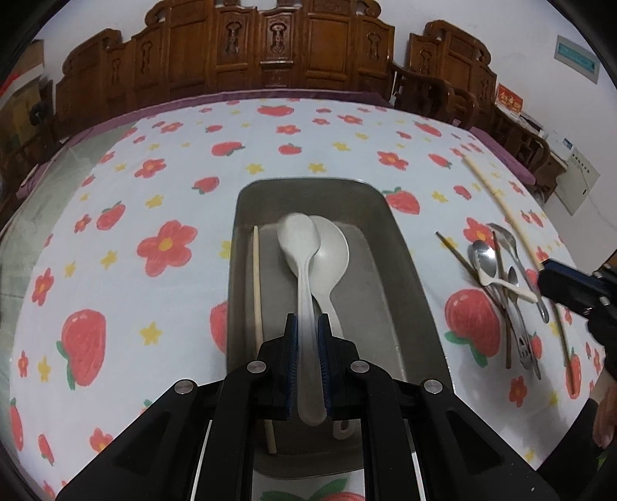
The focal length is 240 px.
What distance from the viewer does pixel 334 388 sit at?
0.07m

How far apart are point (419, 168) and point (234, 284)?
1.141ft

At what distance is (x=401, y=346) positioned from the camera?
0.17 m

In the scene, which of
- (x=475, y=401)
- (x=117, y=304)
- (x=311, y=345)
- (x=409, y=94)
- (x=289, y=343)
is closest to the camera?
(x=289, y=343)

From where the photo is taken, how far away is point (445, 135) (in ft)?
1.60

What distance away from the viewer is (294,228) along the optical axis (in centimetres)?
18.3

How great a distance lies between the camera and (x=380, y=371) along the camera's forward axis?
0.248ft

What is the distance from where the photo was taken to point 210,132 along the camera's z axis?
1.184ft

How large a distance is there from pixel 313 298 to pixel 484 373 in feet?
0.59

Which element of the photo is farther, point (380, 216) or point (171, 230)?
point (171, 230)

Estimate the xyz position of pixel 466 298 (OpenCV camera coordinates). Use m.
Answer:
(0.164, 0.038, 0.204)

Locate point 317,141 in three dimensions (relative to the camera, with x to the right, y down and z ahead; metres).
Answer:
(0.016, -0.197, 0.353)

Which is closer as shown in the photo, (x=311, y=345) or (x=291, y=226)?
(x=311, y=345)

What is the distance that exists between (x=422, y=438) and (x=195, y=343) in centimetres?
16.3

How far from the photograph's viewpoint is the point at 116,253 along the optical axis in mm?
198

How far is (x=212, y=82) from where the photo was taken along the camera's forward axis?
857mm

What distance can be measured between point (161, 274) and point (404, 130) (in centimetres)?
52.8
